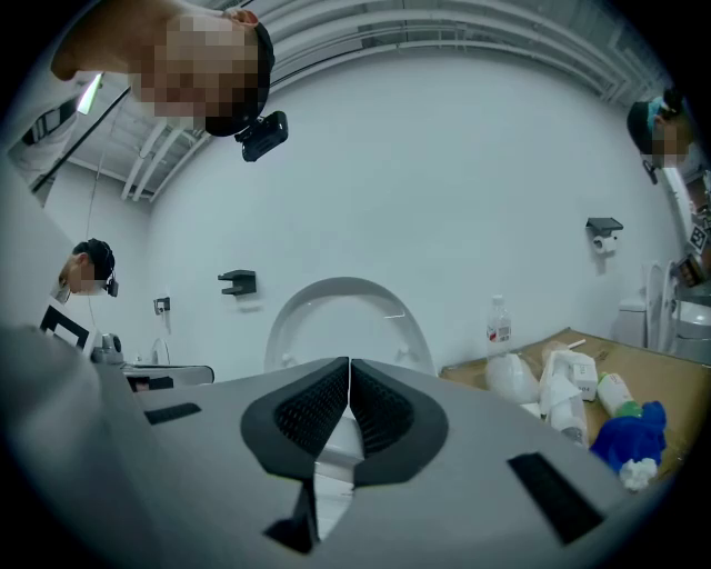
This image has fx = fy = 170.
What's the distance to the spot at pixel (x=447, y=245) from the camera position?
[1] 1444 mm [2] 863 mm [3] 515 mm [4] 308 mm
3
What's the distance to the spot at pixel (x=298, y=160) from the camera position?
[1] 443 mm [2] 704 mm
2
What's the distance to the spot at pixel (x=497, y=321) from the camera position?
[1] 115 mm [2] 358 mm [3] 202 mm
2
What's the distance to the spot at pixel (x=373, y=303) from the camera position?
[1] 180 mm [2] 93 mm [3] 348 mm
3
